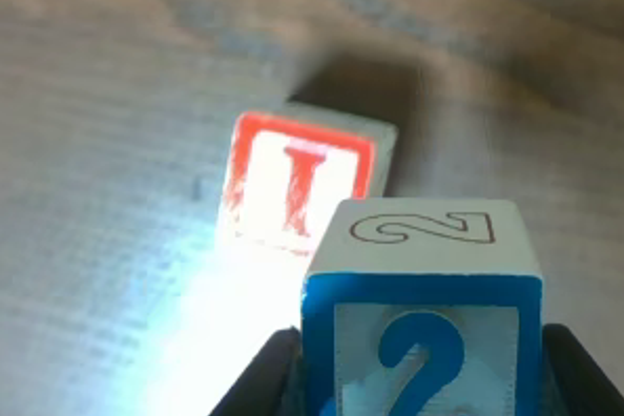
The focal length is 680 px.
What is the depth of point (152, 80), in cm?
17.5
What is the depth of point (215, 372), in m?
0.181
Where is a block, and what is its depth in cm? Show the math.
Location: (423, 282)
Edges: (303, 341), (541, 341)
Apparent size = 541 − 303 = 238 px
True size ≈ 2.9 cm
Depth = focal length × true size / apparent size = 680 × 2.9 / 238 = 8.3 cm
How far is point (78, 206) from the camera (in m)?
0.181
